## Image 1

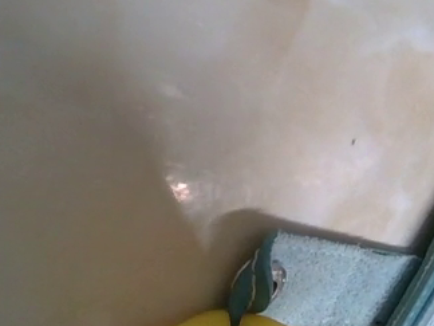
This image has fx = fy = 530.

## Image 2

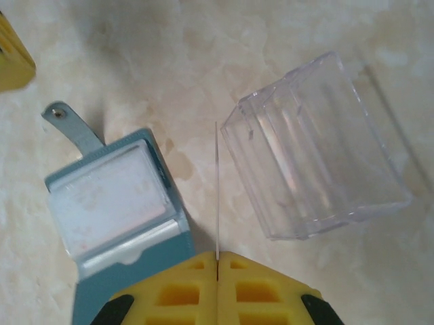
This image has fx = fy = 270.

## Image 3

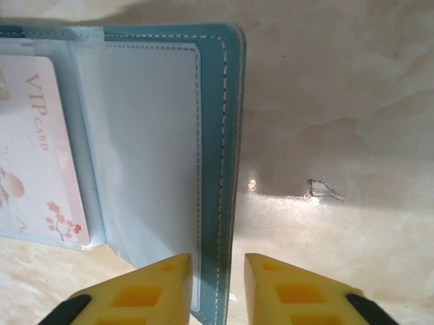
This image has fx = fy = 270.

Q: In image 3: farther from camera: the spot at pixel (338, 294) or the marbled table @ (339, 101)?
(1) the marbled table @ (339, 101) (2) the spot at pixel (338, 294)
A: 1
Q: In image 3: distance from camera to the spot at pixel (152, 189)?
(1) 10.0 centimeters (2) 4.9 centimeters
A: 1
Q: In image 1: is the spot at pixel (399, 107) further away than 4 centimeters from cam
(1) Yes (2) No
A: 1
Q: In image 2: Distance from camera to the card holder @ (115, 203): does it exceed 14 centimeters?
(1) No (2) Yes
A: 2
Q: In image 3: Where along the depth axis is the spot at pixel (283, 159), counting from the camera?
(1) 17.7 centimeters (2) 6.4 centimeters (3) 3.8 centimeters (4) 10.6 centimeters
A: 4
